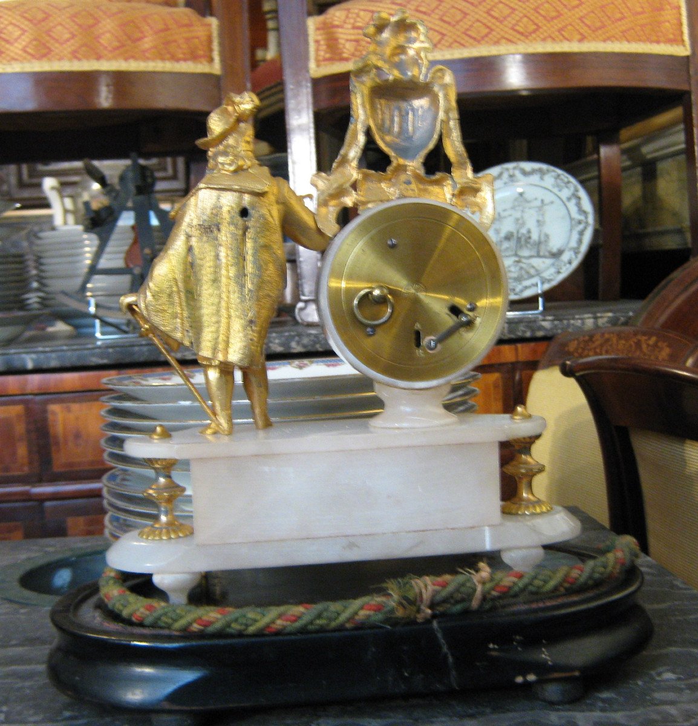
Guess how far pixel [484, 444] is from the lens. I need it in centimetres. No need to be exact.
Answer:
77 cm
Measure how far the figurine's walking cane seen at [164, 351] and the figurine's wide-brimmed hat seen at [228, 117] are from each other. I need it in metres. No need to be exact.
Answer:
0.14 m
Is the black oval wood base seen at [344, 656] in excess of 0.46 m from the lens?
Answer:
yes
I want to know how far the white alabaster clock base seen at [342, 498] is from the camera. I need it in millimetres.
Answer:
748 mm
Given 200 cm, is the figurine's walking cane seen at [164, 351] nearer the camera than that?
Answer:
yes
